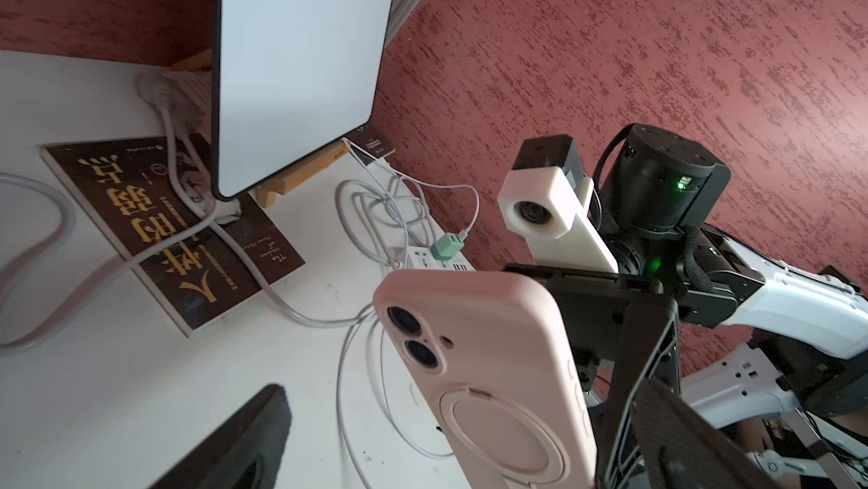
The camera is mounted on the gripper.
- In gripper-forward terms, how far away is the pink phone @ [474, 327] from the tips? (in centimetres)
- The pink phone @ [474, 327] is 3.4 cm ahead.
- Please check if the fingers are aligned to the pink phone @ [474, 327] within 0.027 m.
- yes
